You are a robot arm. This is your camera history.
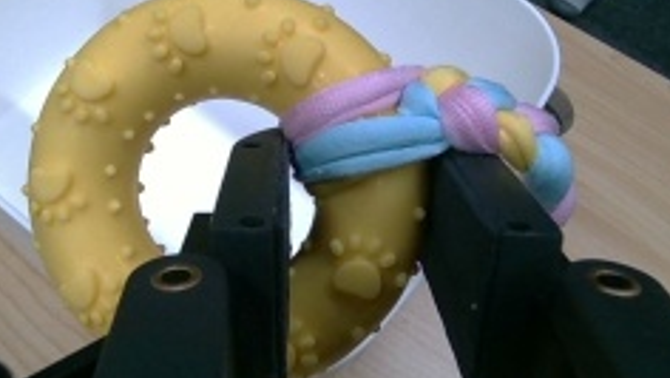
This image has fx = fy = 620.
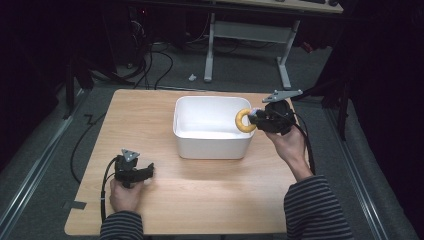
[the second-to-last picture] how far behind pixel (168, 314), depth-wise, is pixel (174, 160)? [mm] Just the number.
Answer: 282
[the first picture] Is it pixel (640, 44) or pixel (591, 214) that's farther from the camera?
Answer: pixel (640, 44)
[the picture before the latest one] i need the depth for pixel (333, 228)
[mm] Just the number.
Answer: 97
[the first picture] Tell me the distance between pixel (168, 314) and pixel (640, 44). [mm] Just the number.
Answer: 1538
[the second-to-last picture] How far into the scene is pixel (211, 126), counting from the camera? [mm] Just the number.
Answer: 360
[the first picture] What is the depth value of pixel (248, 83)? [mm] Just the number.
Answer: 100
